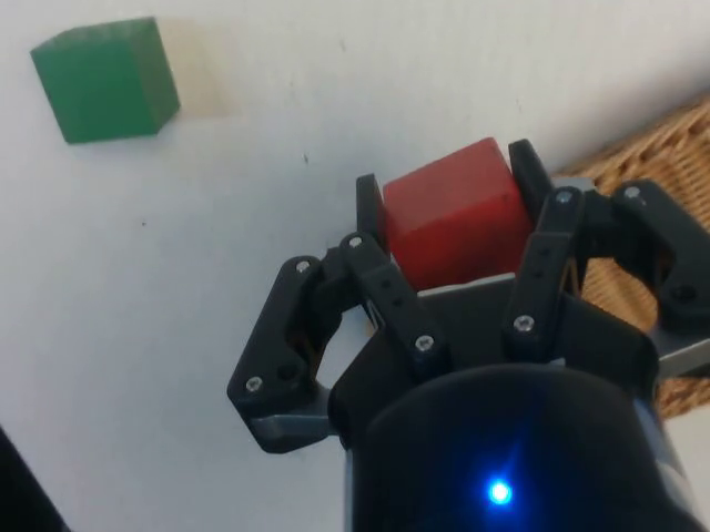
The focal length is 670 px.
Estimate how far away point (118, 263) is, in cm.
44.6
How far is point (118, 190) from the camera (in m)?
0.417
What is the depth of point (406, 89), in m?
0.379
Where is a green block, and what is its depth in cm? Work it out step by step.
Position in the image: (107, 79)
Edges: (49, 101), (169, 64)
Apparent size = √((169 − 49)² + (101 − 64)²) = 126 px
Actual size ≈ 6.5 cm
Distance from the camera = focal length × actual size / apparent size = 670 × 6.5 / 126 = 34.6 cm
